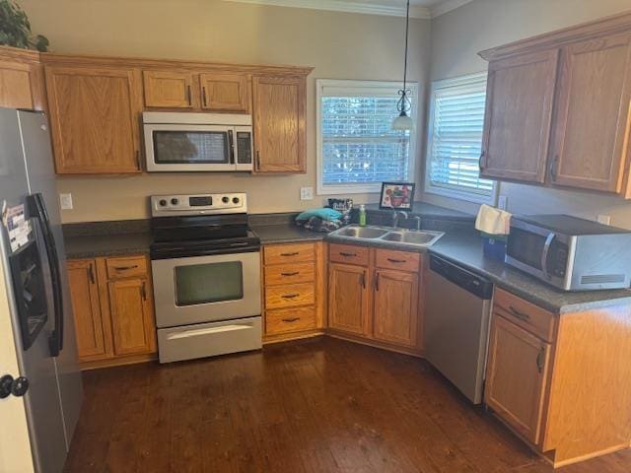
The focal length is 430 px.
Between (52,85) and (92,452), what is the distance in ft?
7.67

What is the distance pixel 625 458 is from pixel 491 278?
1.15 meters

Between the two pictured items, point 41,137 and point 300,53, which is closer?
point 41,137

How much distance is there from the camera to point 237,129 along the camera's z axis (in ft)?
10.8

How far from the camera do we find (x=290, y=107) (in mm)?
3447

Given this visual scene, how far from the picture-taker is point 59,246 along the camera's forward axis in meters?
2.27

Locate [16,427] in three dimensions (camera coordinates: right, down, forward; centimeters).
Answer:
(-106, 68, 152)

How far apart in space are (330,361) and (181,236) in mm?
1496

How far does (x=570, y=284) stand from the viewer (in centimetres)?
210

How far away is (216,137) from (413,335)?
2.11 metres

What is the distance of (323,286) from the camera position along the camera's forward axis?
3.52 m

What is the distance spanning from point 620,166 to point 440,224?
1703 millimetres

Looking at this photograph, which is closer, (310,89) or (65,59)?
(65,59)

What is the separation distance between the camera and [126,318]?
3.04m

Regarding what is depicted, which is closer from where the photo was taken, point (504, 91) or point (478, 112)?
point (504, 91)

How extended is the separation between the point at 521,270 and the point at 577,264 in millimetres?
373

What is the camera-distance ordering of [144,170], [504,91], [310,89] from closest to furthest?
[504,91]
[144,170]
[310,89]

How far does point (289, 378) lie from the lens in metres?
2.99

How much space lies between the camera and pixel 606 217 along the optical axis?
2.43 metres

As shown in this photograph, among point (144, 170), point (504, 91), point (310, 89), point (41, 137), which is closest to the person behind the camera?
point (41, 137)

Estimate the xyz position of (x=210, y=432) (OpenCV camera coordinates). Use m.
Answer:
(-0.60, 1.12, 2.45)

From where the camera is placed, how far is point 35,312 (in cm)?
177

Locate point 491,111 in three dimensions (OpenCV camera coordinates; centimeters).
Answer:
(116, -83, 283)
